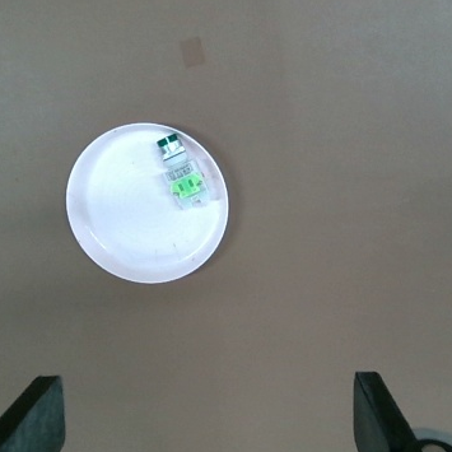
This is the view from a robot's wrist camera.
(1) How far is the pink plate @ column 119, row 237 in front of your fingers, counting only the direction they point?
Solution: 0.417 metres
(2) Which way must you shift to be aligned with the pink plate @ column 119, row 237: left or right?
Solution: Left
